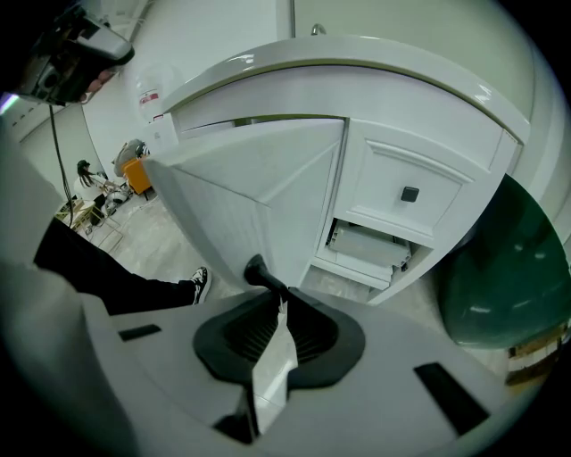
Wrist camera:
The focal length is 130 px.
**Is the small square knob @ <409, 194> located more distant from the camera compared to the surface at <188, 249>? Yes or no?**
no

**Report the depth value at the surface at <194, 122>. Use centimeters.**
About 33.3 cm.

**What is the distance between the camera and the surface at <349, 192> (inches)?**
10.5 in.

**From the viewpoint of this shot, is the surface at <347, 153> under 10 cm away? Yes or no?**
no

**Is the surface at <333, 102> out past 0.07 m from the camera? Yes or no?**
yes

